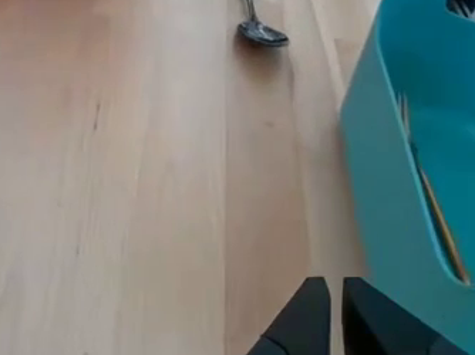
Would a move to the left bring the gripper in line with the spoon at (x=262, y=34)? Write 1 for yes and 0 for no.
1
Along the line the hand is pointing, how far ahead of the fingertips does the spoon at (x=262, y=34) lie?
Approx. 11in.
